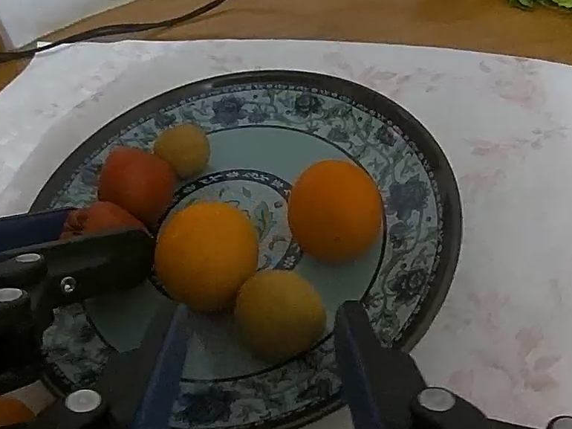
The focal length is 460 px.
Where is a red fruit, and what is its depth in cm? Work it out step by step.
Pixel: (136, 181)
Opposite edges: (104, 165), (171, 200)
Apparent size = sqrt((171 - 104)^2 + (200 - 165)^2) = 76 px
Real size: about 3.0 cm
Distance = focal length * real size / apparent size = 460 * 3.0 / 76 = 18.2 cm
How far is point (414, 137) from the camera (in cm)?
17.4
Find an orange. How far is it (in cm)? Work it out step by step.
Pixel: (334, 204)
Opposite edges: (335, 160), (335, 262)
Apparent size = 262 - 160 = 102 px
Real size: about 3.3 cm
Distance = focal length * real size / apparent size = 460 * 3.3 / 102 = 14.9 cm
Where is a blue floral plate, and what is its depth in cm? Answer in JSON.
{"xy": [268, 124], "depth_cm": 21.5}
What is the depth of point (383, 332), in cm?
12.8
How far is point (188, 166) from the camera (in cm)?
19.1
